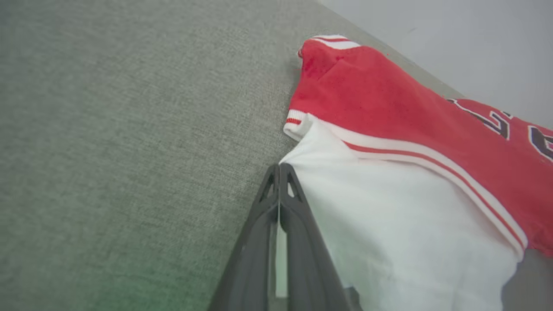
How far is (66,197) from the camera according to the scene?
3.21 inches

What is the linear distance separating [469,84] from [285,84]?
1.934ft

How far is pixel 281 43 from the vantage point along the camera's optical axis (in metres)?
0.169

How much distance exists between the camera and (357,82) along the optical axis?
0.145 meters

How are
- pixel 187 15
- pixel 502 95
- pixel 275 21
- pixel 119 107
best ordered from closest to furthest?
pixel 119 107, pixel 187 15, pixel 275 21, pixel 502 95

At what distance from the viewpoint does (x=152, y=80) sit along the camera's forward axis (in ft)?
0.373

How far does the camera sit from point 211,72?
0.130 m

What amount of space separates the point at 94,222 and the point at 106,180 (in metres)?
0.018

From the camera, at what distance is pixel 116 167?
0.092 meters

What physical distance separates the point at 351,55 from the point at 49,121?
0.179m

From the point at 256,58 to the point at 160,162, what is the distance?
100 millimetres

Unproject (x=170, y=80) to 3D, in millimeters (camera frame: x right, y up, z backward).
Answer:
(-61, 49, -118)

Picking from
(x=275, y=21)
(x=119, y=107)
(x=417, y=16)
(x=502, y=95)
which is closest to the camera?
(x=119, y=107)

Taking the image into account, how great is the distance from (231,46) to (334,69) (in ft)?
0.245

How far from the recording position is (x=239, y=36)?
0.155m

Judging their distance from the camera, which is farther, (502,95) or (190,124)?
(502,95)

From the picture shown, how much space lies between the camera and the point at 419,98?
0.463ft

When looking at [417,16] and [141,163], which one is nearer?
[141,163]

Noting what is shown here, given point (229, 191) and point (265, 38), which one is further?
point (265, 38)

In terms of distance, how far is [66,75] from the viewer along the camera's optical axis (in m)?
0.098

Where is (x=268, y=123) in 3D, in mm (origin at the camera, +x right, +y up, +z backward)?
(-6, 26, -129)

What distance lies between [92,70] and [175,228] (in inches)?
3.68

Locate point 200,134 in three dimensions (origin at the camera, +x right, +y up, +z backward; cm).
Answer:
(-4.1, 1.6, -11.1)
